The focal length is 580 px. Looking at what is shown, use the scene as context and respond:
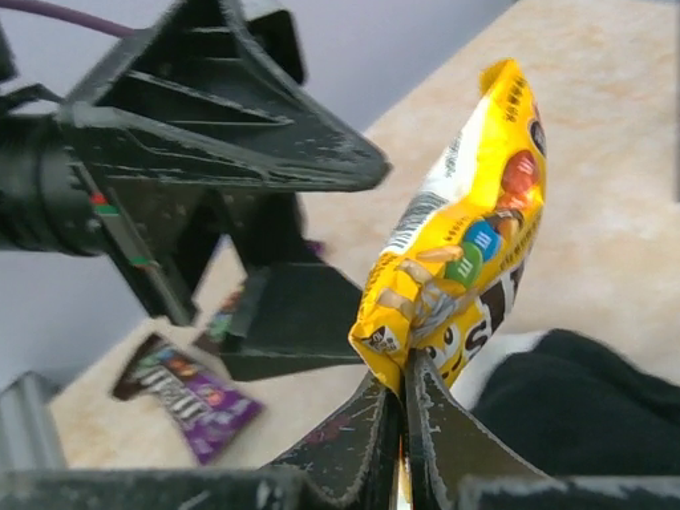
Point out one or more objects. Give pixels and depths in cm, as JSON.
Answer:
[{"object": "yellow candy bag", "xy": [456, 247], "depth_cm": 14.0}]

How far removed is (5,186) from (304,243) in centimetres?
11.4

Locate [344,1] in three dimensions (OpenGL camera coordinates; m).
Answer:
(0.007, 0.267, -0.625)

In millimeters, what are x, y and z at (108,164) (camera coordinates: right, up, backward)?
(-64, 25, -173)

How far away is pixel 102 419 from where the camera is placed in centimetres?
52.7

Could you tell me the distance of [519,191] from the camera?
153mm

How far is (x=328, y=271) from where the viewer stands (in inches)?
9.88

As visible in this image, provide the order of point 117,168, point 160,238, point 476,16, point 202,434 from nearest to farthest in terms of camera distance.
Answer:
point 117,168 → point 160,238 → point 202,434 → point 476,16

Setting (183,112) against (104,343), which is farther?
(104,343)

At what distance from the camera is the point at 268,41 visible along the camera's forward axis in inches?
11.17

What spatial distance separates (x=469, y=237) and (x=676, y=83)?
0.443 meters

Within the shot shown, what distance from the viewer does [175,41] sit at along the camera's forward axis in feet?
0.647

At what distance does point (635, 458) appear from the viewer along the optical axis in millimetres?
197

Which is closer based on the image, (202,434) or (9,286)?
(202,434)

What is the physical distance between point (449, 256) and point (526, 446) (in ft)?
0.381

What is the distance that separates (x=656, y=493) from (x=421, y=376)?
8.8cm

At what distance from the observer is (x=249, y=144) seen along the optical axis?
0.167 meters

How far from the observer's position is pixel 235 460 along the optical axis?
431 mm
